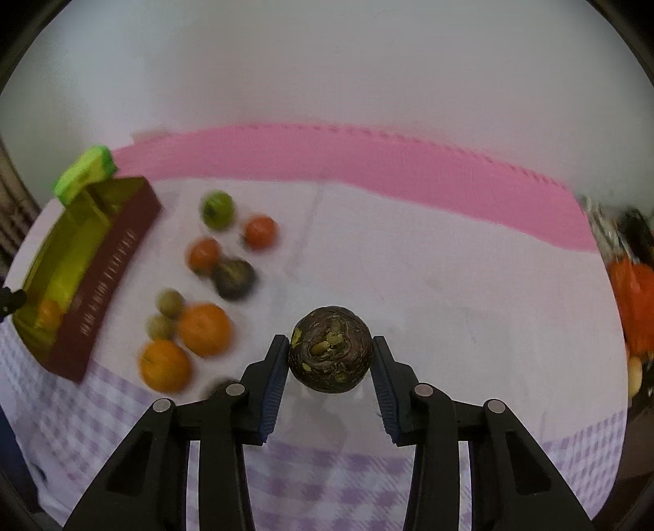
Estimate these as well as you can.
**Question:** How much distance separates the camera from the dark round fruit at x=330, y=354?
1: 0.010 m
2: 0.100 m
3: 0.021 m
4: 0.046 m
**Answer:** 2

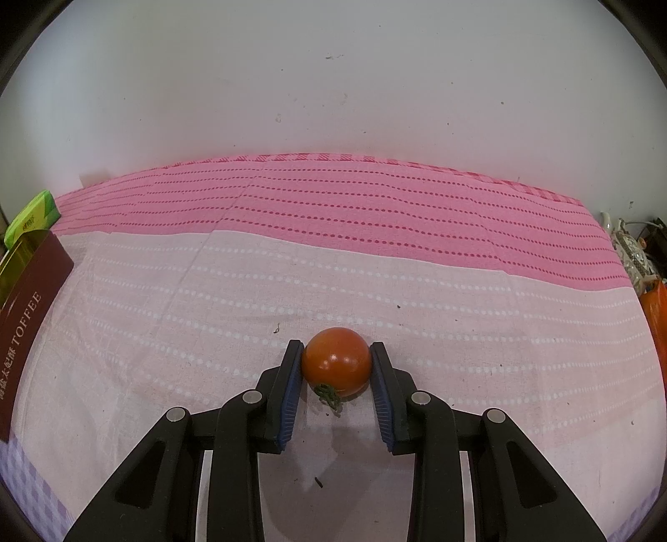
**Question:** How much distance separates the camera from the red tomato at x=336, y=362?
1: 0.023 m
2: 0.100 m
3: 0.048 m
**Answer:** 2

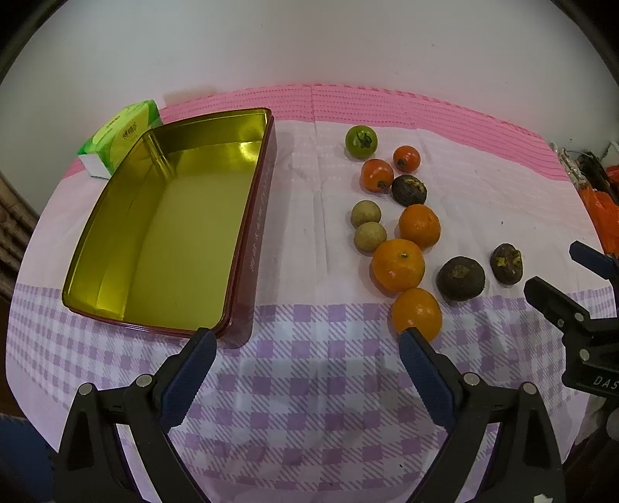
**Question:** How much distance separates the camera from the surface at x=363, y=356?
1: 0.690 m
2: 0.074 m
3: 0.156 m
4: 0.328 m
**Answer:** 3

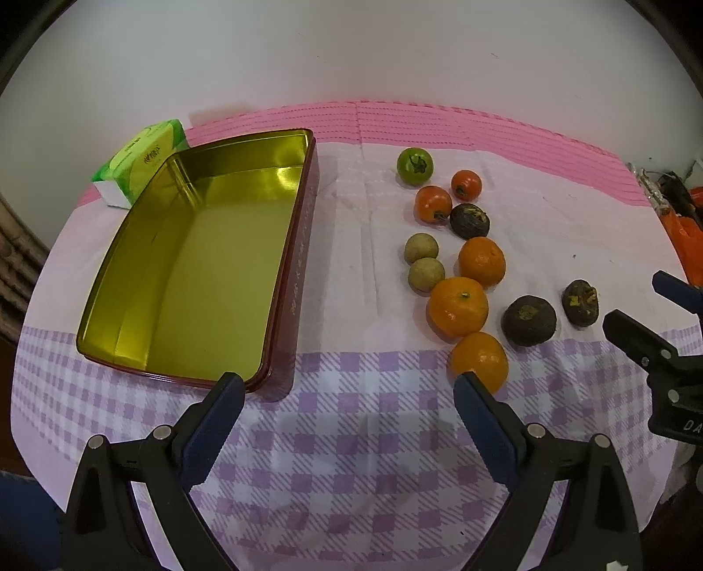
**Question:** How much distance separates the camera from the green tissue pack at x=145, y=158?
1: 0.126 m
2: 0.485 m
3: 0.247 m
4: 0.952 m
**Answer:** 3

